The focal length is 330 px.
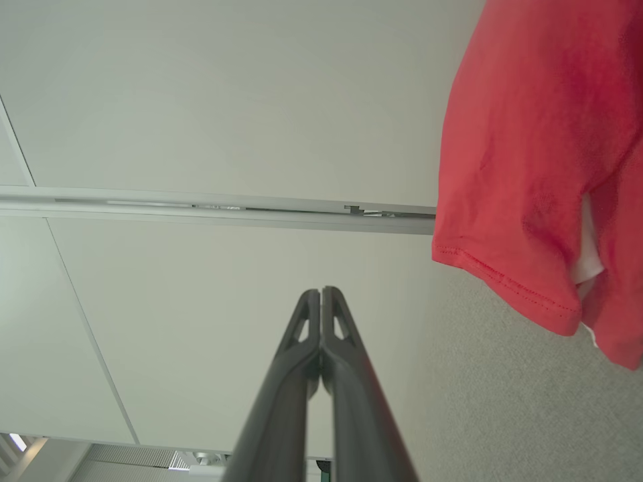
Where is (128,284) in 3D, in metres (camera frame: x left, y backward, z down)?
(0.338, -0.572, 0.077)

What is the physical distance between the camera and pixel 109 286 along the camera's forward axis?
1.900 feet

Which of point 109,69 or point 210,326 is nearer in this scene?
point 109,69

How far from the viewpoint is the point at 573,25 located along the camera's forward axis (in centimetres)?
14.7

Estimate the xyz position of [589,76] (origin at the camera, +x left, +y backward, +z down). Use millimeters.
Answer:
(-117, -146, -72)

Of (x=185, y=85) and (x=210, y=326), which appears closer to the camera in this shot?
(x=185, y=85)

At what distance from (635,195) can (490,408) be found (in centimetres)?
21.1

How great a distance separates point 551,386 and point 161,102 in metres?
0.510

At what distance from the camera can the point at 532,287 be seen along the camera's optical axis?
0.600 ft

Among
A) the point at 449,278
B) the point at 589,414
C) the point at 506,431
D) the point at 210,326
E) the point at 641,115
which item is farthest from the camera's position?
the point at 210,326

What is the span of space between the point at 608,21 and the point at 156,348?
74.6 cm

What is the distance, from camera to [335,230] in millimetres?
608

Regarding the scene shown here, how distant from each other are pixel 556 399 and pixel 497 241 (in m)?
0.113

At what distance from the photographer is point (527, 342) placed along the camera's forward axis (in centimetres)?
23.6

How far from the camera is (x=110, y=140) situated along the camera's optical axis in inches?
18.38

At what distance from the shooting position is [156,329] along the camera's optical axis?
0.616 m

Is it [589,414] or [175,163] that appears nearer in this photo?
[589,414]

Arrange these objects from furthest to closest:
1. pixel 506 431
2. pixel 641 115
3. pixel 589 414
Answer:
pixel 506 431
pixel 589 414
pixel 641 115

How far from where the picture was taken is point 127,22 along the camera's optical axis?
0.406m

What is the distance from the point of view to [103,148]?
47.2cm

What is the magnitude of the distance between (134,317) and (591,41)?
0.692 metres

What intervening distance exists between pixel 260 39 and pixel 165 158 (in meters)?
0.206

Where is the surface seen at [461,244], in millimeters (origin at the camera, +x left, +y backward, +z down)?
(-98, -232, 2)
